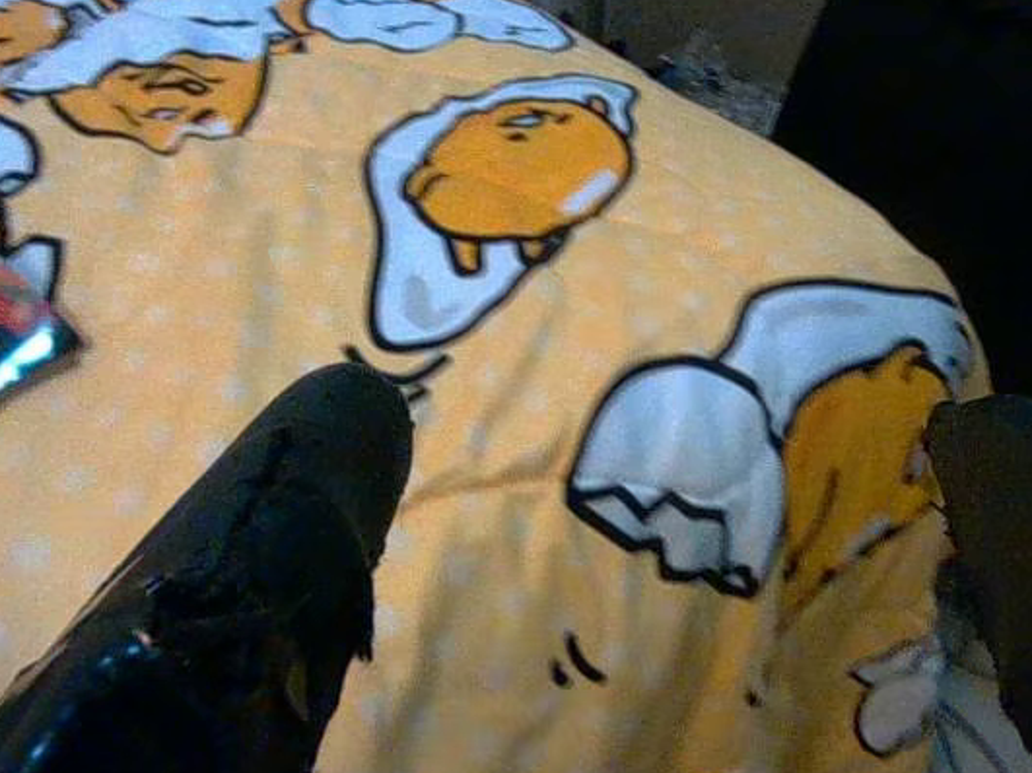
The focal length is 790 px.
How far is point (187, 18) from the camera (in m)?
0.545
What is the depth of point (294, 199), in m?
0.385
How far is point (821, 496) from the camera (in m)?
0.375
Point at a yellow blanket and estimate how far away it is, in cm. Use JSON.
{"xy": [288, 144], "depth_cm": 42.4}
